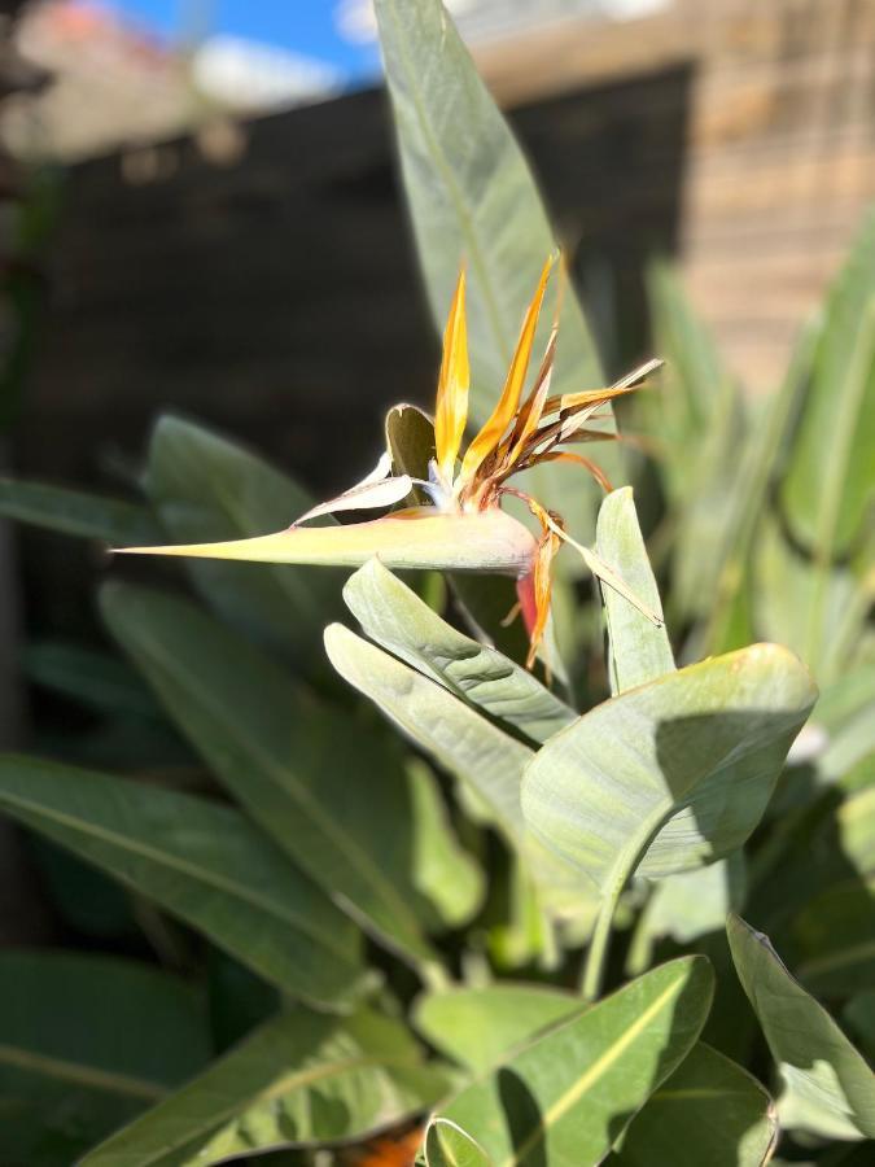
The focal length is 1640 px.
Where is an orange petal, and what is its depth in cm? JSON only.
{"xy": [511, 387], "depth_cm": 61.7}
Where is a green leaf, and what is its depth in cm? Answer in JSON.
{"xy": [283, 757], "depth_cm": 93.4}
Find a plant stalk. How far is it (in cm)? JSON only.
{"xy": [611, 909], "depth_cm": 69.6}
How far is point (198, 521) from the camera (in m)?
0.871
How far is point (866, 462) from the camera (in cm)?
101.5
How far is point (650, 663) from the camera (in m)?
0.650
